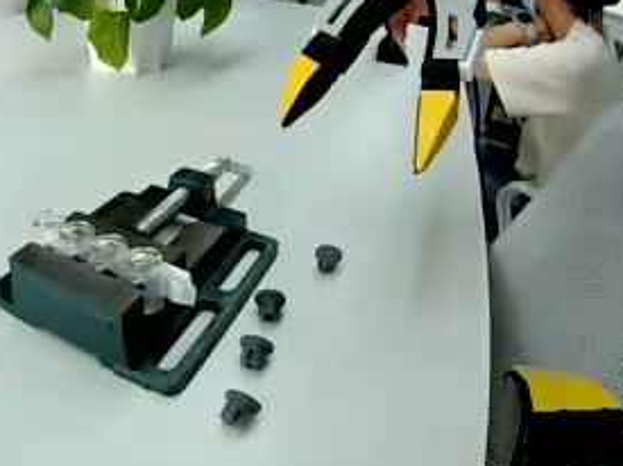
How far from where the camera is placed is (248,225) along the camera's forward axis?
1.237 ft

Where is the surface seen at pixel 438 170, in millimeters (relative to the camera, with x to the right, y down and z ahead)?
(146, -67, 532)

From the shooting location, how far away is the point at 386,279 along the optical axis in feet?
1.142

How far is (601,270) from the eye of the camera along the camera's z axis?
0.921 ft

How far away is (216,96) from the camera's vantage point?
635 mm

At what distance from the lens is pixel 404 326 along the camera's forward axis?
1.010ft

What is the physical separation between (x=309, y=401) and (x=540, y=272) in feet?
0.672

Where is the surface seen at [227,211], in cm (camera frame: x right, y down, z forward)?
(-6.0, -1.5, 34.3)

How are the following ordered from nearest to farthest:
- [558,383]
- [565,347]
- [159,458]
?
[558,383] < [159,458] < [565,347]

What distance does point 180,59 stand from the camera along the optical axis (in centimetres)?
77.5

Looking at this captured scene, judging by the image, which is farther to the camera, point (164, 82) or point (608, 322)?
point (164, 82)

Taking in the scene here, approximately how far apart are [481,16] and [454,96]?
6.8 cm

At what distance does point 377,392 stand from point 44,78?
0.648m

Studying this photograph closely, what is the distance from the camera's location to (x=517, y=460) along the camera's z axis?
0.266 feet

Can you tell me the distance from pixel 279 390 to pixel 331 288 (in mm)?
97

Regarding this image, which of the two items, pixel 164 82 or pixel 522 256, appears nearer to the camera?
pixel 522 256

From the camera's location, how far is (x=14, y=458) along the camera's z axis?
174mm

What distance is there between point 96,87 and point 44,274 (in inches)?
18.69

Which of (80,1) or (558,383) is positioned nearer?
(558,383)

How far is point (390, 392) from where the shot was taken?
0.851 ft

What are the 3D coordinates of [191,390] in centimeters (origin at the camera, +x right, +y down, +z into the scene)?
(-6.0, 8.4, 23.7)

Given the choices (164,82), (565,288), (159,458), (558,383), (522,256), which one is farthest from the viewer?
(164,82)
